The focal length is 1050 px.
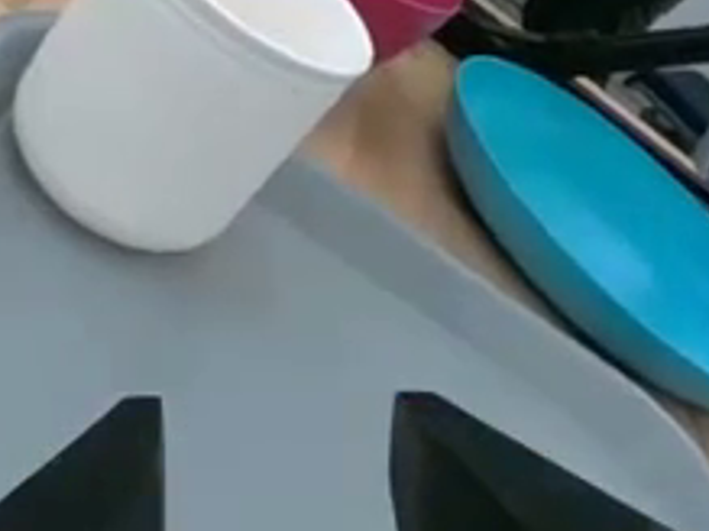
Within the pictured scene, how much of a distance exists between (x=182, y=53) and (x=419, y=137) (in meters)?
0.309

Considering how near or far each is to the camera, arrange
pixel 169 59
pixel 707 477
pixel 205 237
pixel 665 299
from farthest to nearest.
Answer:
pixel 665 299 > pixel 707 477 > pixel 205 237 > pixel 169 59

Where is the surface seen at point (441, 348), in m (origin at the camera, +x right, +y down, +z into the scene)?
(0.032, 0.032, 0.423)

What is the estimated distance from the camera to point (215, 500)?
28.4 cm

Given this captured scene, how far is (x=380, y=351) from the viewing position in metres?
0.392

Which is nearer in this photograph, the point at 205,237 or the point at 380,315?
the point at 205,237

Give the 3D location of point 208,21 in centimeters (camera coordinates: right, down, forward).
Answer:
(-3.9, -6.4, 27.2)

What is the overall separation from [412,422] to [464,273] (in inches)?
13.06

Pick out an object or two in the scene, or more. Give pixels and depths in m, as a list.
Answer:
- tray [270, 419]: 0.322 m
- cup [189, 63]: 0.279 m

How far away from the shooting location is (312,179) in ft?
1.354

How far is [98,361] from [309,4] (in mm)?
124

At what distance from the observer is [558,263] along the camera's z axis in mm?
500

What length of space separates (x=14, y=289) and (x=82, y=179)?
0.134ft

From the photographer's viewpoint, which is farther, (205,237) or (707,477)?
(707,477)

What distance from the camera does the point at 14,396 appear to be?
259 millimetres

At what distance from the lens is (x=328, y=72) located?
0.289 metres

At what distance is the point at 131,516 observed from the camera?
7.6 cm

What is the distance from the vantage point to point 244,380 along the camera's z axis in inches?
12.92
